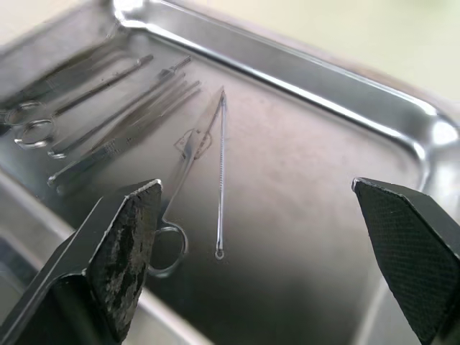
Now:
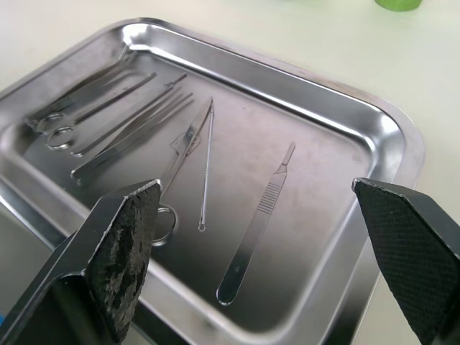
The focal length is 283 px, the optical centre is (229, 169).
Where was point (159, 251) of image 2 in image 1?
[165, 285]
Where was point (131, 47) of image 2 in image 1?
[123, 24]
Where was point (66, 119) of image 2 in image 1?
[43, 109]
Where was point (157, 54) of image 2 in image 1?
[155, 33]
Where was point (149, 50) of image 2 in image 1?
[145, 28]
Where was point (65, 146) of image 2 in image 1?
[42, 143]
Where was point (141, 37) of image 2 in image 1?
[137, 12]
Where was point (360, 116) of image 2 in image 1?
[406, 115]
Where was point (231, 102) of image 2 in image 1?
[245, 93]
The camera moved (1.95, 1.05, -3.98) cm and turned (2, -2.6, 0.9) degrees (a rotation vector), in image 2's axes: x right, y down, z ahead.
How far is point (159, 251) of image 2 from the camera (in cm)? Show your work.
Match in image 1: (165, 285)
Lens distortion: small
Corrected for the turn = (165, 285) rotated by (-2, 2.6, -0.9) degrees = (179, 296)
Parallax in y = 296 − 251 = 45 px
Pixels from centre = 296 − 169 = 127 px
Depth = (focal length × move down − pixels from centre × move ahead) ÷ parallax = (283 × 1.05 − 127 × (-3.98)) ÷ 45 = (297.15 − (-505.46)) ÷ 45 = 802.61 ÷ 45 = 17.8 cm
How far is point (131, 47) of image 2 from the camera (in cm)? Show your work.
Match in image 1: (123, 24)
Lens distortion: small
Corrected for the turn = (123, 24) rotated by (-2, 2.6, -0.9) degrees = (137, 40)
Parallax in y = 40 − 47 = -7 px, too small to triangulate
Depth ≈ 28.6 cm
